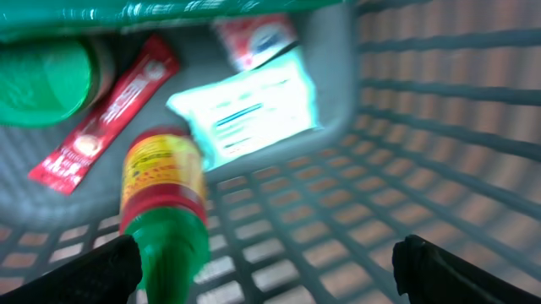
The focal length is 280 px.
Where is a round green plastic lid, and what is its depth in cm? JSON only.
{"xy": [46, 67], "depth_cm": 14.2}
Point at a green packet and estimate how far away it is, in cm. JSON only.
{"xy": [250, 110], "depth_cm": 24.4}
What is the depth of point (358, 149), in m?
0.275
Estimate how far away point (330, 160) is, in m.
0.275
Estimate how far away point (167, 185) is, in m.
0.149
